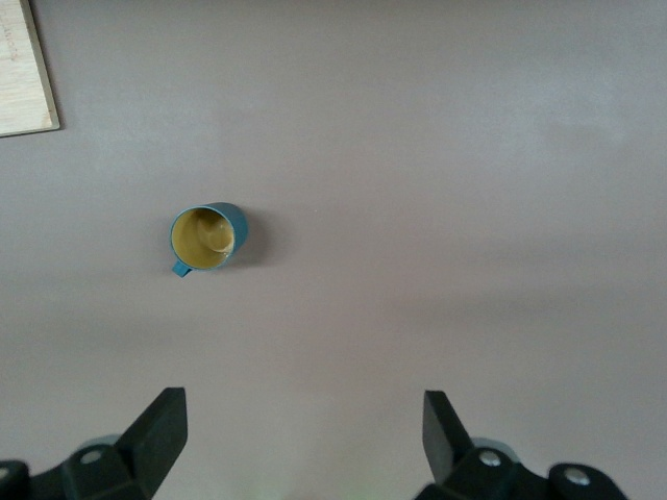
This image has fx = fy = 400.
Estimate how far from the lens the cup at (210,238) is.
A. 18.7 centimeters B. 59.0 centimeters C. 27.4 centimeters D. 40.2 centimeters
B
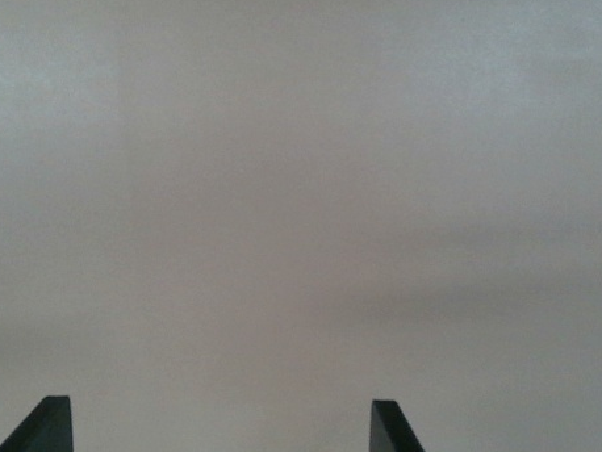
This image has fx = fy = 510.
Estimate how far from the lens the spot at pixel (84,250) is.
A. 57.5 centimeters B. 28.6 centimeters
A
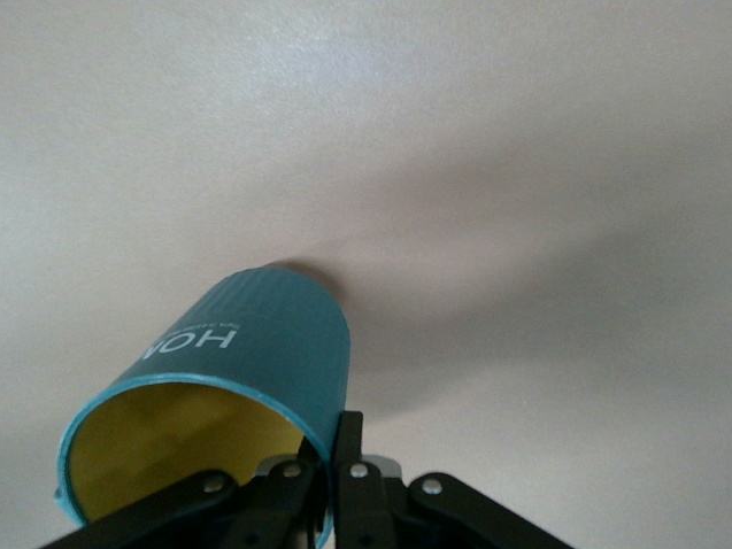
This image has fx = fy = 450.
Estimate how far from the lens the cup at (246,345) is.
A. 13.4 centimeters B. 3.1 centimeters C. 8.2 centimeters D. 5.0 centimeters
A
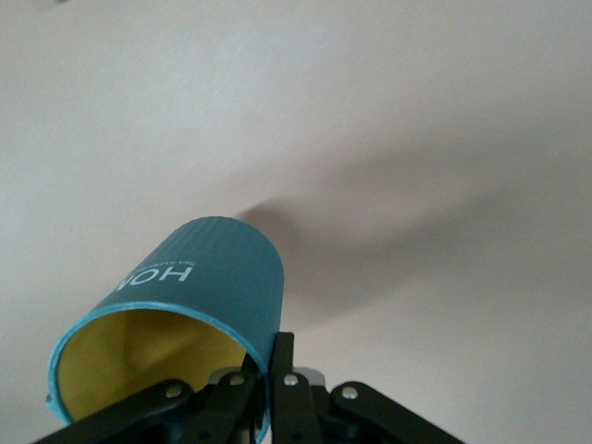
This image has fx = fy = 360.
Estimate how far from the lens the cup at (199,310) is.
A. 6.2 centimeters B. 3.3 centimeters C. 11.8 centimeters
C
